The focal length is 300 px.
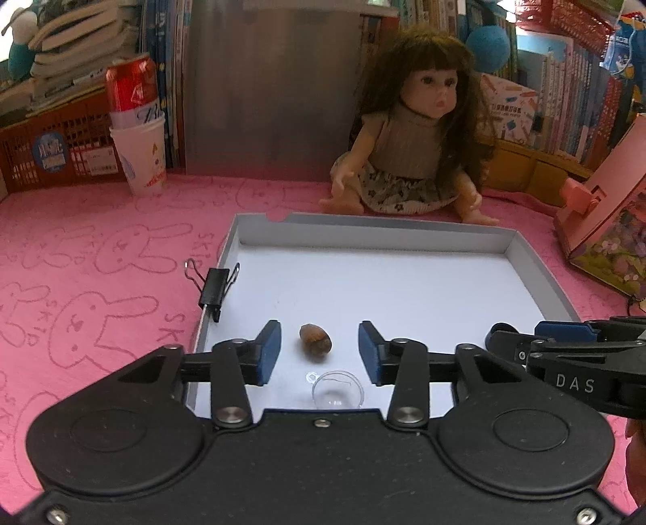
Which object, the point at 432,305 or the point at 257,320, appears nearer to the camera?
the point at 257,320

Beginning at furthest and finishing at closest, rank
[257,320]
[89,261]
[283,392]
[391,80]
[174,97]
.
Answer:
[174,97] → [391,80] → [89,261] → [257,320] → [283,392]

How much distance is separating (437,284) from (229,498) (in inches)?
9.93

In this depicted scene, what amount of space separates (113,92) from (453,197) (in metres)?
0.419

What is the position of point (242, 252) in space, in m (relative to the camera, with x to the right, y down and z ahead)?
(-0.072, -0.003, 0.263)

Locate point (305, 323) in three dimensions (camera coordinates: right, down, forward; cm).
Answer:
(-1.2, 4.9, 21.3)

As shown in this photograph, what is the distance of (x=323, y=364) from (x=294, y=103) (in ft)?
1.046

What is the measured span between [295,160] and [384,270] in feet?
0.689

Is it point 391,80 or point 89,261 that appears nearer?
point 89,261

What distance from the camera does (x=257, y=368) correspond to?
3.75 inches

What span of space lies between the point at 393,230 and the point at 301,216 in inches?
3.37

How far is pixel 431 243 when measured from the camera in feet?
0.939

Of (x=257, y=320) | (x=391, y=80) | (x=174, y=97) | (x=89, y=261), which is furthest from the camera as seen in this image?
(x=174, y=97)

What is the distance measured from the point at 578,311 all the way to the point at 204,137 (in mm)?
514

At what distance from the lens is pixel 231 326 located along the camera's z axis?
0.201 meters

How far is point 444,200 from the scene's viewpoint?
341 mm

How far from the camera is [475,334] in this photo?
0.713ft

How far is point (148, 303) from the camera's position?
21.3 cm

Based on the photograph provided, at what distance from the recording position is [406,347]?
3.91 inches

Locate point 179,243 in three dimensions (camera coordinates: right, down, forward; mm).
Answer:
(-141, -12, 274)

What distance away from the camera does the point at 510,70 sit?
0.361 m

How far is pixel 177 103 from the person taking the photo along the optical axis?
33.4 cm

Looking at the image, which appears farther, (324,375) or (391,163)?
(391,163)
